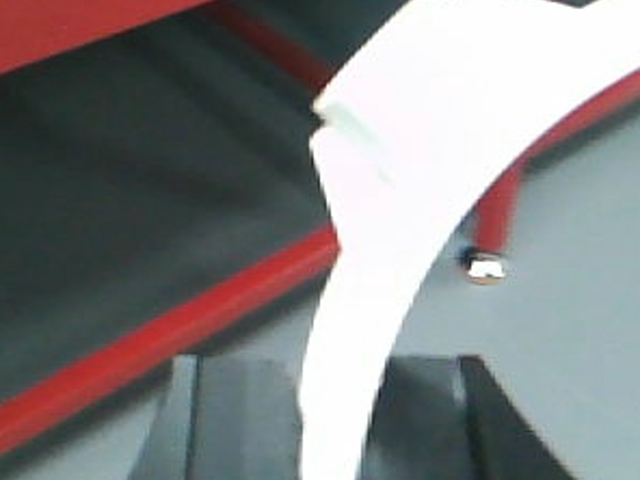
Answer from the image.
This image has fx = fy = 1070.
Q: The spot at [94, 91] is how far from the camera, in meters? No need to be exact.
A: 2.2 meters
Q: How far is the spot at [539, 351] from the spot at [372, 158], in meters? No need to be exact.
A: 1.5 meters
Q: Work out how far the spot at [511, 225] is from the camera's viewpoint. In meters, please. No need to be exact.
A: 1.8 meters
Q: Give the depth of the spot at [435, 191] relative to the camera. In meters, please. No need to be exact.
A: 0.1 meters
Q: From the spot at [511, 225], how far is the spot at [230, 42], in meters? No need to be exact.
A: 0.8 meters
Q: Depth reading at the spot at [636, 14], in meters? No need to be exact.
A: 0.1 meters
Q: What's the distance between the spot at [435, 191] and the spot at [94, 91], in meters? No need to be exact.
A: 2.1 meters
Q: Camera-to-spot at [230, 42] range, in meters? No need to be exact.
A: 2.3 meters
